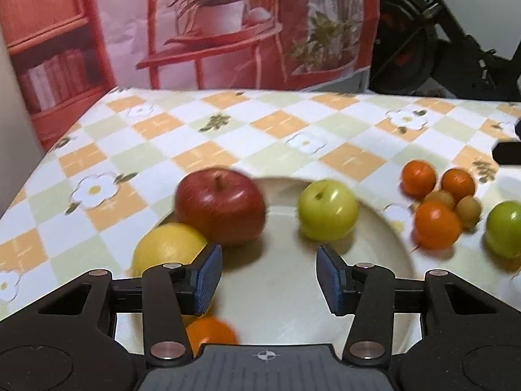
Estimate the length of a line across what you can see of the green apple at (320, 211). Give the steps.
Actual span ≈ 4.7 cm
Edge pixels: (297, 214), (359, 208)
Span in the image = √((359 - 297)² + (214 - 208)²) = 62 px
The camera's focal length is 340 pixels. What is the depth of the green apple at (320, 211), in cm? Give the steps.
Distance = focal length · actual span / span in the image = 340 · 4.7 / 62 = 25.8 cm
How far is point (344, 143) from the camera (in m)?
0.386
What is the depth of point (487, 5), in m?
1.114
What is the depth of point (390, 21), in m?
1.266
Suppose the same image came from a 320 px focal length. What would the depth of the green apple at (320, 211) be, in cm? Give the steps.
Distance = focal length · actual span / span in the image = 320 · 4.7 / 62 = 24.3 cm
